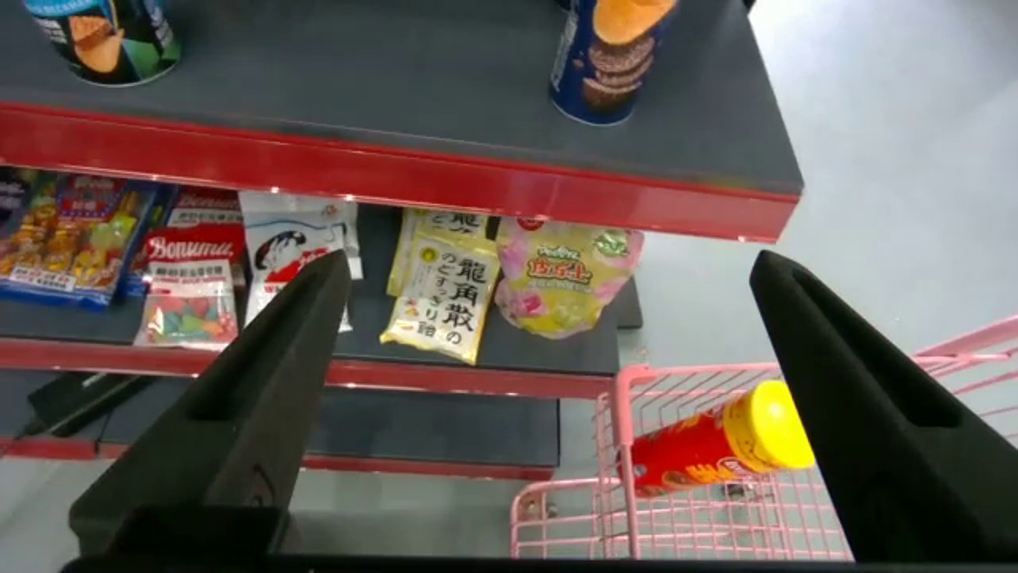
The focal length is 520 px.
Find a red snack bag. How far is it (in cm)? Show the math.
Location: (188, 317)
Opposite edges: (186, 346), (194, 227)
Size in the image = sqrt((194 - 186)^2 + (346 - 227)^2) = 119 px
Actual size ≈ 16.2 cm
Distance = focal length * actual size / size in the image = 520 * 16.2 / 119 = 70.8 cm
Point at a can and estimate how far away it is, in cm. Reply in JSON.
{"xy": [112, 37], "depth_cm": 30.7}
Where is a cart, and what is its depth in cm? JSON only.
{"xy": [765, 518], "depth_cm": 112.0}
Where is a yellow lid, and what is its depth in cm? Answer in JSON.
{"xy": [780, 430], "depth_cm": 40.6}
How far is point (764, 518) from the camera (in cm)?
111.9
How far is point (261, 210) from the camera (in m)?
0.720
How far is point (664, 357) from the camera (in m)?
1.368
